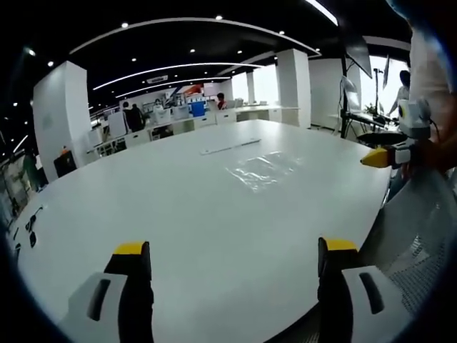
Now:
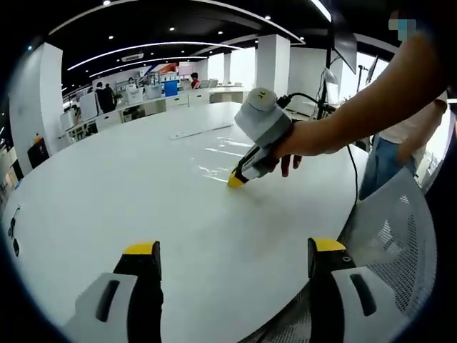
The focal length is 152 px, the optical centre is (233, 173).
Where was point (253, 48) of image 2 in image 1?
[273, 65]
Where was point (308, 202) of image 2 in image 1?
[334, 206]
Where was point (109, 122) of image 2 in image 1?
[138, 141]
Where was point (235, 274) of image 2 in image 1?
[258, 274]
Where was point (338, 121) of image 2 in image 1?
moved
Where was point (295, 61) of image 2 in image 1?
[316, 74]
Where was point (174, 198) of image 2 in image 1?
[202, 204]
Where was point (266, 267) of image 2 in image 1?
[290, 269]
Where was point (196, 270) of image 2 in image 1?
[217, 270]
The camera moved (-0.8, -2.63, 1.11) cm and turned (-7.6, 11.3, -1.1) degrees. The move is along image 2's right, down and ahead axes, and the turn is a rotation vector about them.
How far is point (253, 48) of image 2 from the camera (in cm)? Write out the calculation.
Same point in image 1: (273, 65)
Lens distortion: too large to triangulate
Estimated depth ≈ 413.4 cm
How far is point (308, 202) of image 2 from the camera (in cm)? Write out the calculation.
Same point in image 1: (334, 206)
Lens distortion: too large to triangulate
Estimated depth ≈ 29.0 cm
